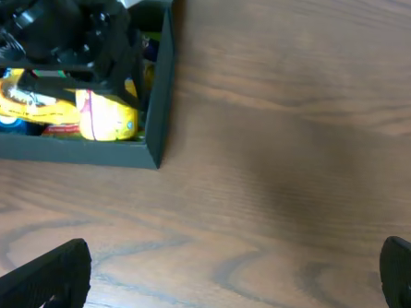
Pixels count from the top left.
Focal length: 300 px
Give the depth of the container near column 158, row 116 relative to the camera.
Answer:
~0.339 m.
How far back from the lens is the spot at pixel column 178, row 49?
Answer:
~0.430 m.
Please report the distance between the lens and the spot at pixel column 88, row 301.
Answer:
~0.316 m.
How far is the spot at pixel column 145, row 224 from where the picture was taken?
Answer:
~0.342 m.
Can you tell how far the spot at pixel column 130, row 162 is from the camera?
Answer:
~0.349 m.
